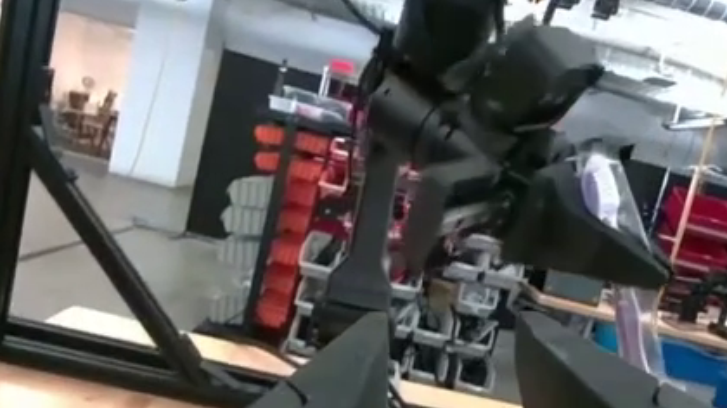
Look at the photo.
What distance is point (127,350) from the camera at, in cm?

Approximately 61.3 centimetres.

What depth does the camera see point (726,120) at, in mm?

It's about 4531 millimetres away.

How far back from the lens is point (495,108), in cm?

Close to 31.7 centimetres.

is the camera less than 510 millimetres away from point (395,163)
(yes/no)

yes

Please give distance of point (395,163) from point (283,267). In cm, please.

approx 225.9 centimetres

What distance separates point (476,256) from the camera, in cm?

Depth: 221.5 centimetres.

